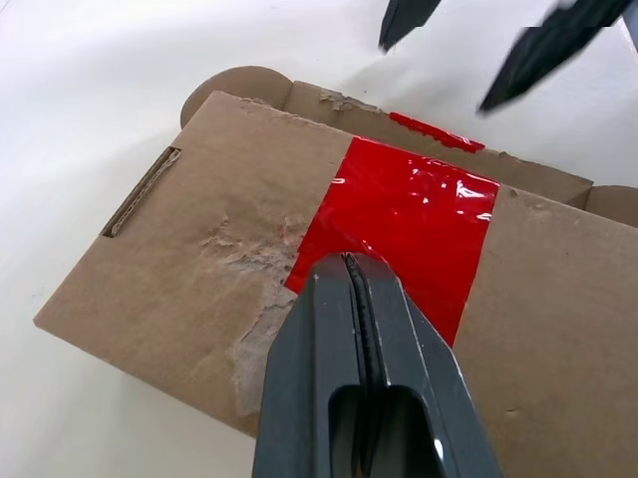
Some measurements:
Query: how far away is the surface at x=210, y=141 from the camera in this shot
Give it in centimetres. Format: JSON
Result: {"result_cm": 12.5}
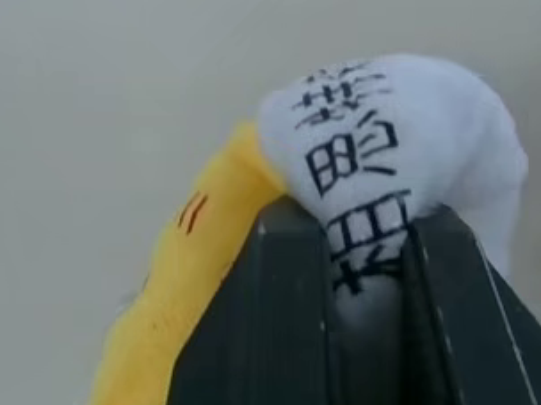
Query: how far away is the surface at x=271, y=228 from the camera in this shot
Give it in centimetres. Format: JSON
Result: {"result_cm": 7.7}
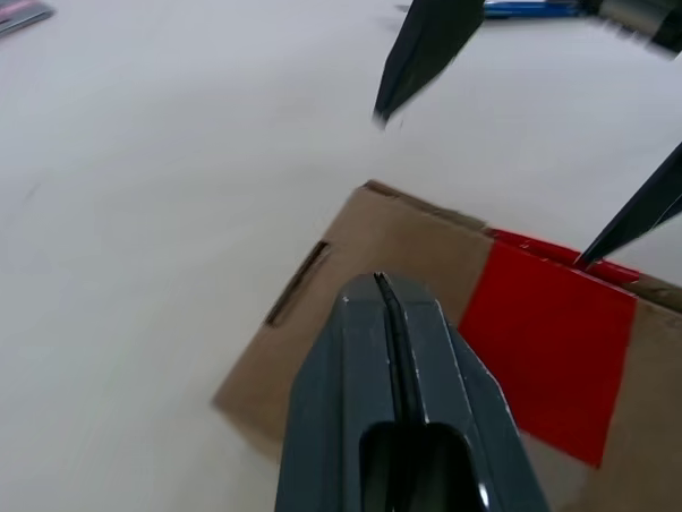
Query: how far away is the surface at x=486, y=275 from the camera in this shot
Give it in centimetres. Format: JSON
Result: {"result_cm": 11.3}
